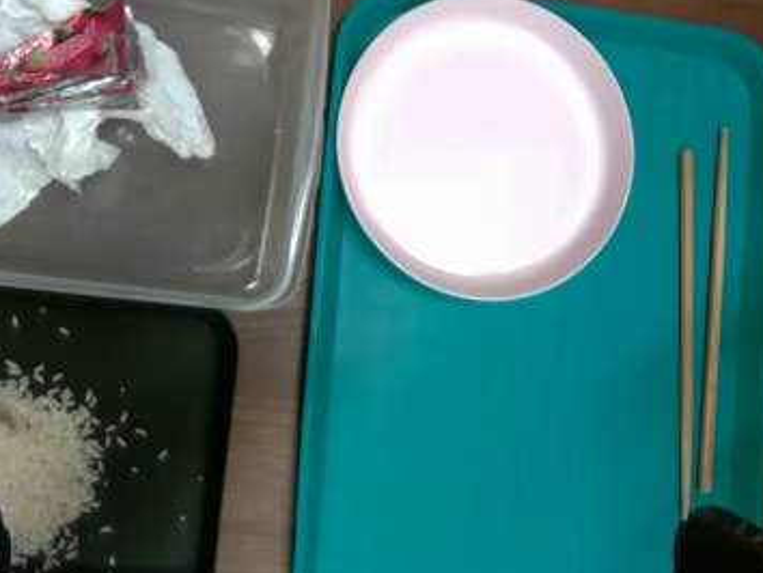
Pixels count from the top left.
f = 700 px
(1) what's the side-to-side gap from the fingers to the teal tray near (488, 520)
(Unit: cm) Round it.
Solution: 9 cm to the right
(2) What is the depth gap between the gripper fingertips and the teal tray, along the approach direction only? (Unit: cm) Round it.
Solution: 26 cm
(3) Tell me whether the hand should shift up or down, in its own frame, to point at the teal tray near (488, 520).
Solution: down
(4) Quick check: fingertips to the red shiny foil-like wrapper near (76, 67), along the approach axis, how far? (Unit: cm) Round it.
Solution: 30 cm
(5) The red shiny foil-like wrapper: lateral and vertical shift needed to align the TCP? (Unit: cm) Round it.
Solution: 14 cm to the left, 2 cm up
